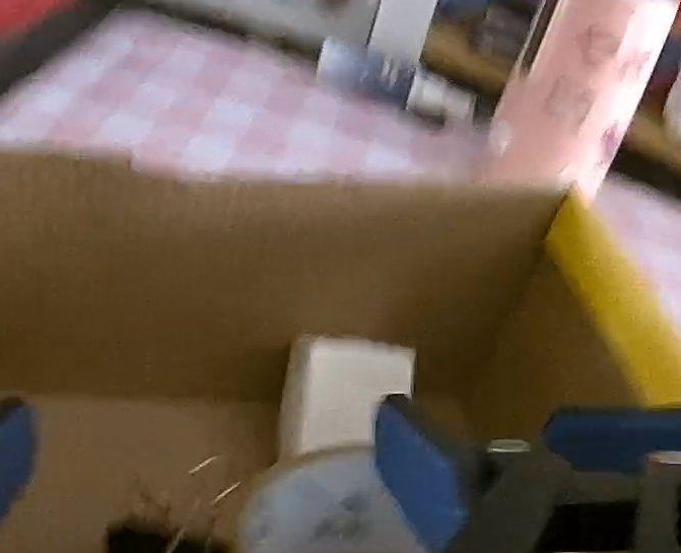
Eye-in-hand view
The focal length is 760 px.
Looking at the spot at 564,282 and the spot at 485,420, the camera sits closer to the spot at 564,282.
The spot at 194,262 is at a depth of 9.7 in.
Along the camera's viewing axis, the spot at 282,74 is 21.6 in out.
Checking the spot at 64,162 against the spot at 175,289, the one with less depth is the spot at 64,162.
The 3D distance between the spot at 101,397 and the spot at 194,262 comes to 3.2 in.
